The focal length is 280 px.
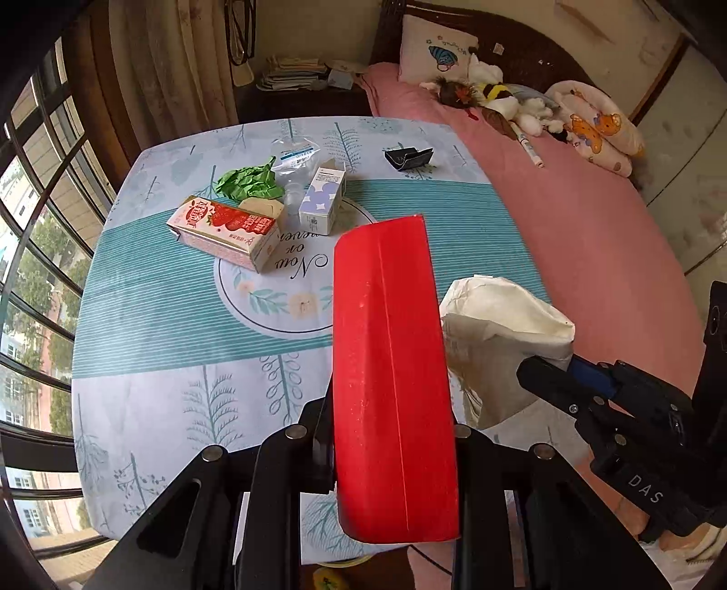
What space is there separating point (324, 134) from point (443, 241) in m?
0.283

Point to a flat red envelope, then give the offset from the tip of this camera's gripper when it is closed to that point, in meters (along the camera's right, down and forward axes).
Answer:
(385,362), offset (0.003, -0.020, -0.053)

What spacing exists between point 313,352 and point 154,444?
20.1cm

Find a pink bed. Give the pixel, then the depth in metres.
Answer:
(590, 227), 0.691 metres

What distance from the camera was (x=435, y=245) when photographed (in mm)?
337

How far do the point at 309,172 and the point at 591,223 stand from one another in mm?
924

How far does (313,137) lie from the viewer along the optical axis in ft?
1.301

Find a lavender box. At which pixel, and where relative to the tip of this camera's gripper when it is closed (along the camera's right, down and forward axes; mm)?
[322, 199], offset (-58, -160, 162)

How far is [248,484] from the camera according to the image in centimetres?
6.2

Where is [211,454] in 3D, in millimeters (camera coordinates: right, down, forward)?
(-47, 41, 63)

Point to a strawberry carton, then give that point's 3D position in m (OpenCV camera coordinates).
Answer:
[222, 228], at (-0.159, -0.086, 0.252)

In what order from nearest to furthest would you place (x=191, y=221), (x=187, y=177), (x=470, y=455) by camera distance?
(x=470, y=455), (x=191, y=221), (x=187, y=177)

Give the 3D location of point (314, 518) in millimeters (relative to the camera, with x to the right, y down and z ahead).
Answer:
(-54, 187, 196)

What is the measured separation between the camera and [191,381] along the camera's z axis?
0.225 metres

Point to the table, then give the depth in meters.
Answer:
[181, 317], 0.248 meters

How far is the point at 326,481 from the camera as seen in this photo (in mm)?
67

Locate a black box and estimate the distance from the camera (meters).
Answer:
(407,157), 0.362 meters

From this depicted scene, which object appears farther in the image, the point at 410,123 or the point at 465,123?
the point at 465,123

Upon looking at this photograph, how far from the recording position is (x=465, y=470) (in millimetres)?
65

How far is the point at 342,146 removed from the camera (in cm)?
39.5

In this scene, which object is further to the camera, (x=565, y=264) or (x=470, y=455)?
(x=565, y=264)

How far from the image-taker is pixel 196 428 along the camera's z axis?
20.9 cm

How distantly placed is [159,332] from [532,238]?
733 millimetres
